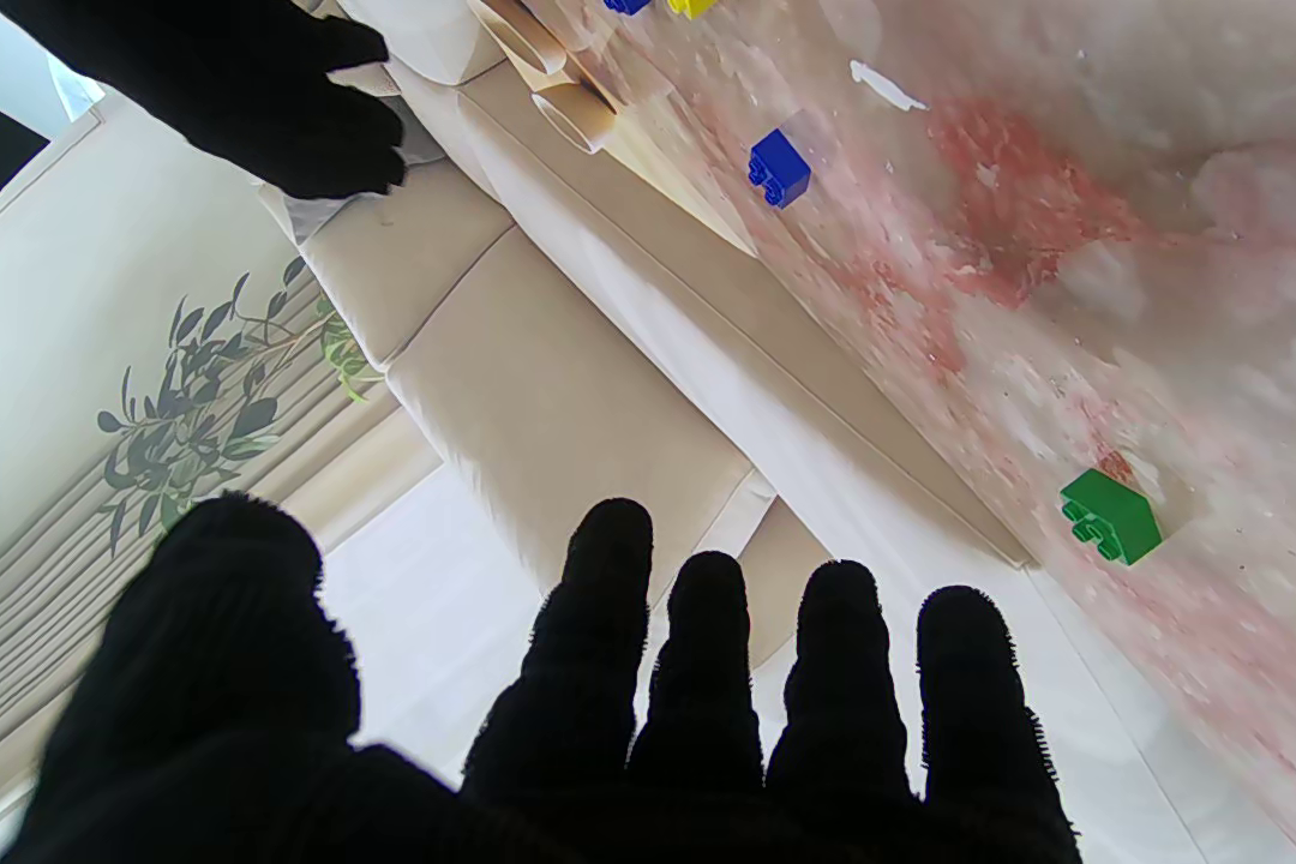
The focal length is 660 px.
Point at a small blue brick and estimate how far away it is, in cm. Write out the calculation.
Pixel: (778, 166)
Edges: (756, 144), (797, 196)
Size in pixels = √((797 - 756)² + (196 - 144)²) = 66 px
Real size ≈ 3.7 cm
Depth = focal length · real size / size in pixels = 660 · 3.7 / 66 = 37.0 cm
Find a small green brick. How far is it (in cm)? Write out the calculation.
Pixel: (1109, 511)
Edges: (1092, 542), (1131, 488)
Size in pixels = √((1131 - 1092)² + (542 - 488)²) = 67 px
Real size ≈ 3.0 cm
Depth = focal length · real size / size in pixels = 660 · 3.0 / 67 = 29.6 cm
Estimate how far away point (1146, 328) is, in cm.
21.4
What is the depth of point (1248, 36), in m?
0.13
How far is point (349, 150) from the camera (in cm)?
24.0
